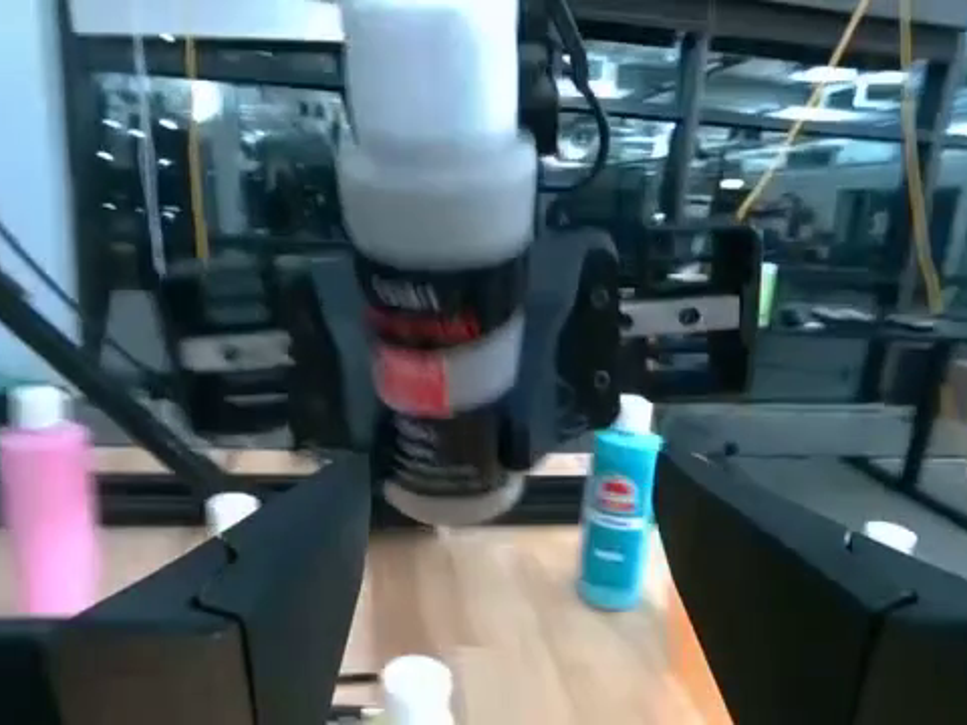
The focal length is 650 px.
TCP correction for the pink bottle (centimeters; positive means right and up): [-27.1, -17.6]
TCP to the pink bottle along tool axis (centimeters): 25.1
